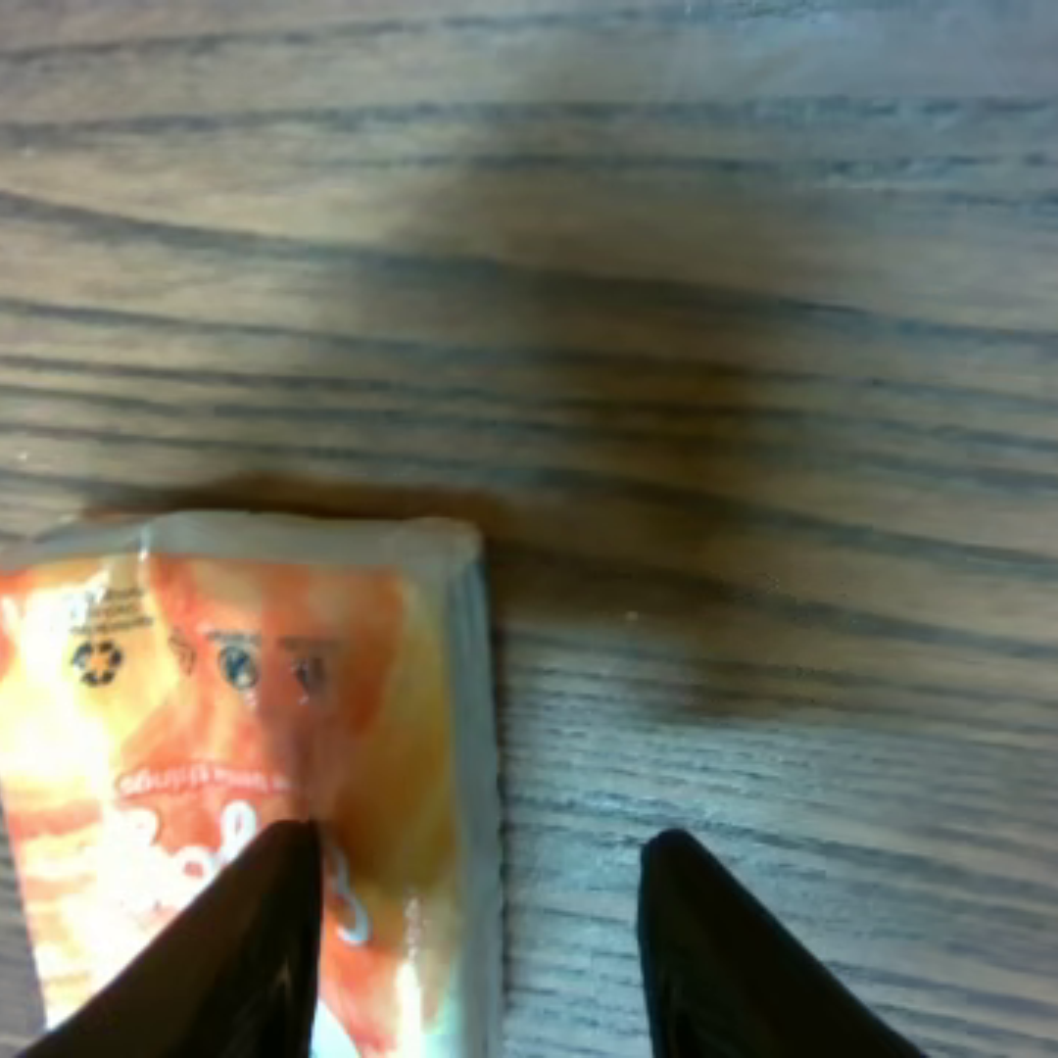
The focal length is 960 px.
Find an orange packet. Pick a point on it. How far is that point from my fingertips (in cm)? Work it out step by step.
Where the fingertips would meet: at (486, 876), depth ≈ 9.5 cm
Orange packet: at (233, 656), depth ≈ 9.8 cm
Ahead = object depth - fingertip depth = 9.8 - 9.5 = 0.3 cm
Right of the fingertips ≈ -2.6 cm
Down from the fingertips ≈ -2.1 cm
Total distance = sqrt(ahead^2 + right^2 + down^2) = sqrt(0.3^2 + (-2.6)^2 + (-2.1)^2) = 3.4 cm
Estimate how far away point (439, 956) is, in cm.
10.1
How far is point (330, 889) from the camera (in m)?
0.100
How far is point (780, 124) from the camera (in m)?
0.094
